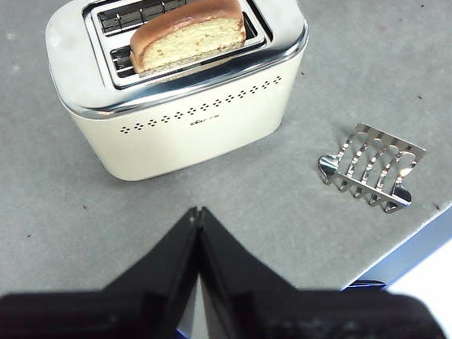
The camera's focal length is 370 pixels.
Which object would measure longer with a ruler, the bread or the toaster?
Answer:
the toaster
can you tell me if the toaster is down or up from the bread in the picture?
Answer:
down
